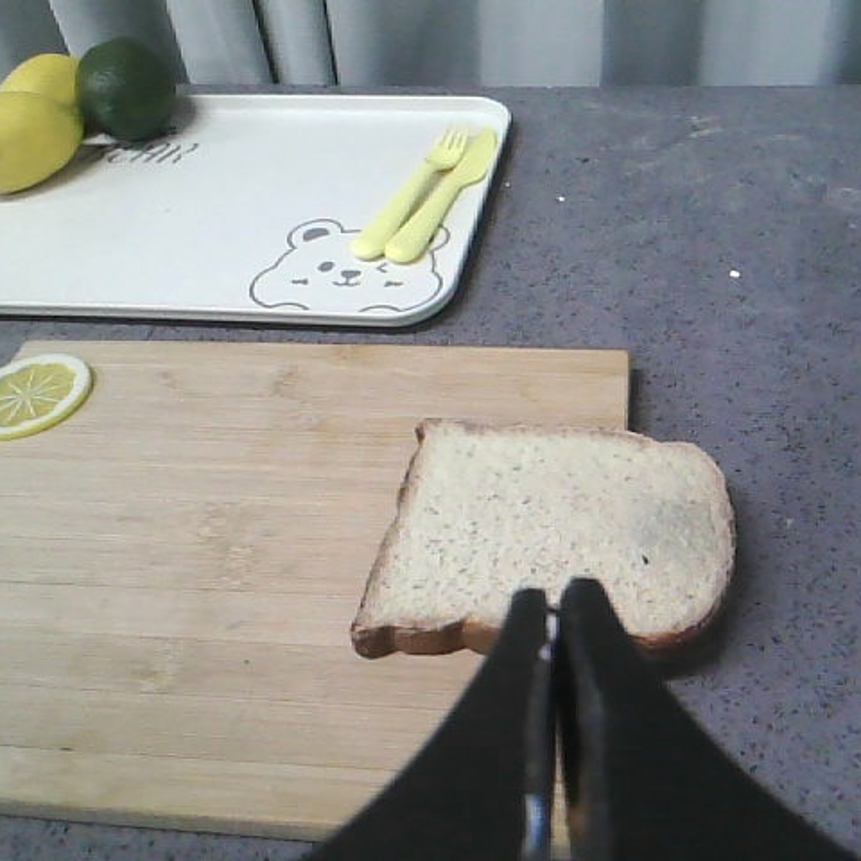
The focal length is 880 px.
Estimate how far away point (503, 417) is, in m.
0.420
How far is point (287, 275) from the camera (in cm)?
53.4
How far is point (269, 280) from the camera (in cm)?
53.0
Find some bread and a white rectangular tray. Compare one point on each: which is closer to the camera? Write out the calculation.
Bread: at (506, 510), depth ~ 35.8 cm
White rectangular tray: at (226, 219), depth ~ 58.3 cm
Depths: 35.8 < 58.3
Closer to the camera: bread
